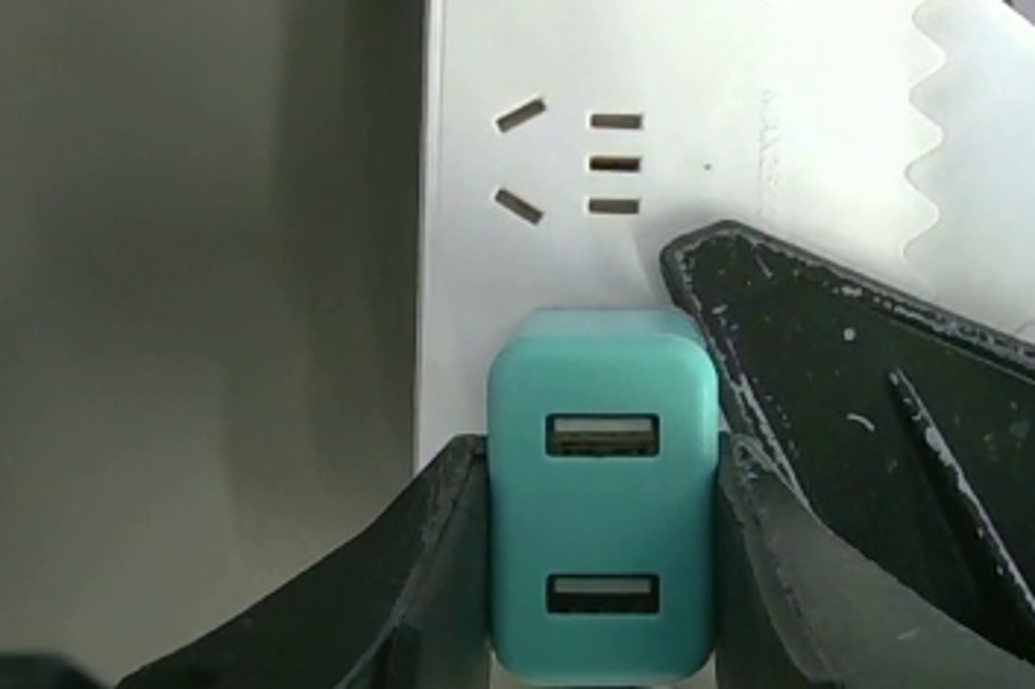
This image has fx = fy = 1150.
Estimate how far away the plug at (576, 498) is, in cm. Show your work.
Actual size ≈ 2.4 cm
Endpoints: (491, 498), (711, 498)
Apparent size = 711 − 491 = 220 px
Distance = focal length × actual size / apparent size = 1150 × 2.4 / 220 = 12.5 cm
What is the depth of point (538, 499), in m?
0.123
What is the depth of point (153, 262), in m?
0.169
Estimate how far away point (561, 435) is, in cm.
12.4
